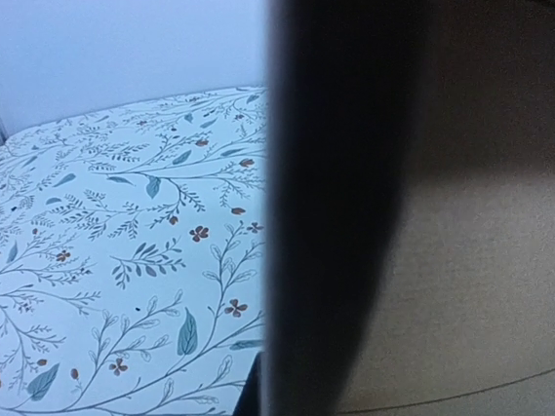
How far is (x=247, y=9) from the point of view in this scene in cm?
43.7

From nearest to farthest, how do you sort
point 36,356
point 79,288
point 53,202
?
point 36,356 < point 79,288 < point 53,202

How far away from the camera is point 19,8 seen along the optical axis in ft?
1.163

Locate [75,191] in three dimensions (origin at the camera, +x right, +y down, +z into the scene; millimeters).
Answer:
(-223, -17, 322)

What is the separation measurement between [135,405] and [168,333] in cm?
5.3

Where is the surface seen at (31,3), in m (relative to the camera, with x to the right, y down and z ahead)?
(-0.392, -0.320, 0.357)

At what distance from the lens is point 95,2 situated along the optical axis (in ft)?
1.266

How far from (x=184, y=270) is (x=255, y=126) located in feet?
0.735

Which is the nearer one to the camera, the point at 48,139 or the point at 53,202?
the point at 53,202

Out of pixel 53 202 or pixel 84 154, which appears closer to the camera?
pixel 53 202

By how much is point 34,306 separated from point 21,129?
46.1 cm

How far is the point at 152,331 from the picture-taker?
198 mm

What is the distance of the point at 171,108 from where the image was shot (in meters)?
0.466

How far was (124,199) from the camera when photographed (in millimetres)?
306

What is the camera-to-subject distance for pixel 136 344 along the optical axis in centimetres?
19.1

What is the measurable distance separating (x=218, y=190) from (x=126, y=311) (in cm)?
14.2

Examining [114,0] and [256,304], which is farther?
[114,0]

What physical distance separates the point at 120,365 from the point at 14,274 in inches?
6.08

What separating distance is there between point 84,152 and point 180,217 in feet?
0.721

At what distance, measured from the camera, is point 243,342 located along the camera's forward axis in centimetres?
19.2

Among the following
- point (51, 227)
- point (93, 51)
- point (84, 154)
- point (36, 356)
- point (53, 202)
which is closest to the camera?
point (36, 356)

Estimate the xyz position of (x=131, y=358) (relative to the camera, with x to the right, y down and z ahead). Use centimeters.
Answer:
(-9.2, 9.6, 18.3)

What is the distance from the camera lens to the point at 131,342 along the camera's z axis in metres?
0.192
